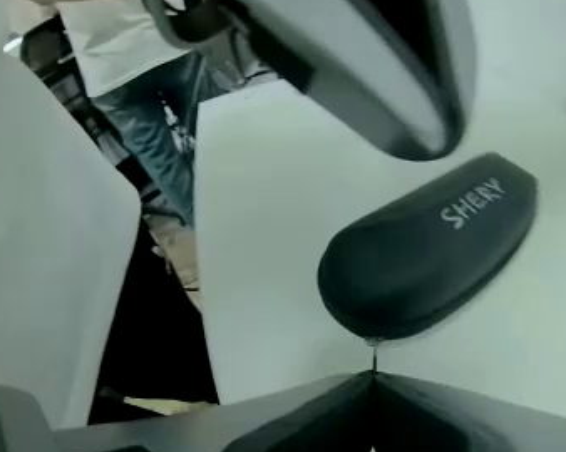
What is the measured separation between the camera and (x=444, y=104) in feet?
0.208

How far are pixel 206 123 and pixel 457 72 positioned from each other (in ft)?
1.326

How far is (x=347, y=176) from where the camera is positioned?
22.9cm

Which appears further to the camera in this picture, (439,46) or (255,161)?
(255,161)

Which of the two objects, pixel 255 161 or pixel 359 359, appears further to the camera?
pixel 255 161

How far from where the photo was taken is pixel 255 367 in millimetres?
138

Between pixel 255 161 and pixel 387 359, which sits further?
pixel 255 161

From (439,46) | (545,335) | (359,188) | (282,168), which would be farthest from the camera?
(282,168)

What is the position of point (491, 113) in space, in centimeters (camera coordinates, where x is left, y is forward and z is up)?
(-28.5, 27.0, 17.9)

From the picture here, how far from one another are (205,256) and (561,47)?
2.028 ft

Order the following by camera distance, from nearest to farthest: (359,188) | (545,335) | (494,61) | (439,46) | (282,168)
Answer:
(439,46) → (545,335) → (359,188) → (282,168) → (494,61)

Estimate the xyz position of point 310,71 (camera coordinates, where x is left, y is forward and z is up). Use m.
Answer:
(-0.006, 0.072, 0.047)

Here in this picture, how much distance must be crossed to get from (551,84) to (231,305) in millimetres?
605

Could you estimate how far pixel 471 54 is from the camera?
0.210ft

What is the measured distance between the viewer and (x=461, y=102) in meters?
0.062

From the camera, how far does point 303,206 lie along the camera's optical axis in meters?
0.216

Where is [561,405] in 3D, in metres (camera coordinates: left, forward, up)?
(-0.139, 0.058, -0.098)

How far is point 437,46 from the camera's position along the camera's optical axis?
0.062m

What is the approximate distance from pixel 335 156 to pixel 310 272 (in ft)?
0.455

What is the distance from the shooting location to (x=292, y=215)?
0.695 feet

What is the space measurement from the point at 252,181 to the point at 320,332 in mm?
166

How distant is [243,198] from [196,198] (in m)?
0.054

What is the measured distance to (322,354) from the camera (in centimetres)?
13.1
